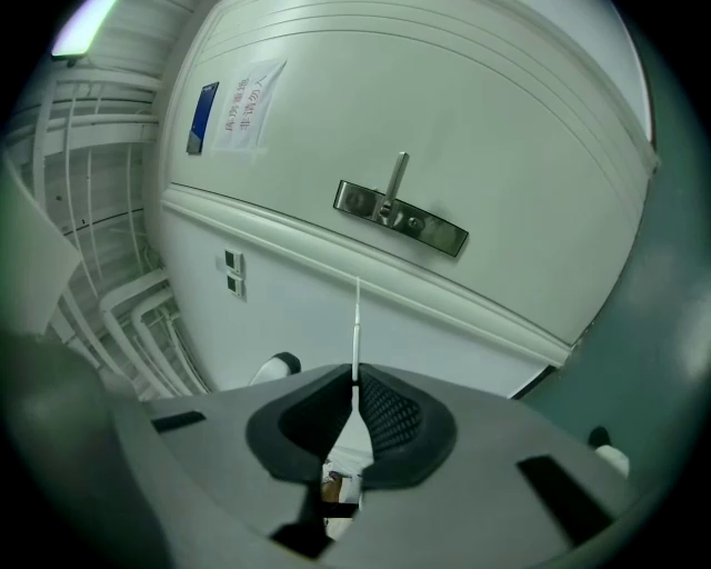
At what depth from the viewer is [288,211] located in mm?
422

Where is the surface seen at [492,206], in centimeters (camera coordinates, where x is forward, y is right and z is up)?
(30.8, 31.8, 17.9)

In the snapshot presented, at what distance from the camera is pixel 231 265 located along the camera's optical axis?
1.778 ft

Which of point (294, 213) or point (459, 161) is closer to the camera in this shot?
point (459, 161)

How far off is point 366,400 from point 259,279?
1.901 ft

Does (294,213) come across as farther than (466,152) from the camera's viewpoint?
Yes

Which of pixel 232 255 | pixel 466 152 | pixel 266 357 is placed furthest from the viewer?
pixel 266 357

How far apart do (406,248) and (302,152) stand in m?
0.355

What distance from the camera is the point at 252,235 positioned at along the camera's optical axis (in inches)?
17.79

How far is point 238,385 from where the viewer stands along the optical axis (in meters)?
1.035

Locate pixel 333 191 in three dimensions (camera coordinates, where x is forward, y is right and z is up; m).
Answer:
(0.377, -0.055, 0.222)

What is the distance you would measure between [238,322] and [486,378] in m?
1.103

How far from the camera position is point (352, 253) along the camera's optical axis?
0.428 metres

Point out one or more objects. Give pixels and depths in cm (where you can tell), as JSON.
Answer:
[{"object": "key", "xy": [357, 321]}, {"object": "lock plate", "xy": [400, 217], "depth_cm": 36.1}]

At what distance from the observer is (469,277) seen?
0.394 m

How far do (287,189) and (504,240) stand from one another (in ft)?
1.895

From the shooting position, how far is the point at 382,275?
428 mm

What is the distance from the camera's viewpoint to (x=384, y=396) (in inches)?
3.01
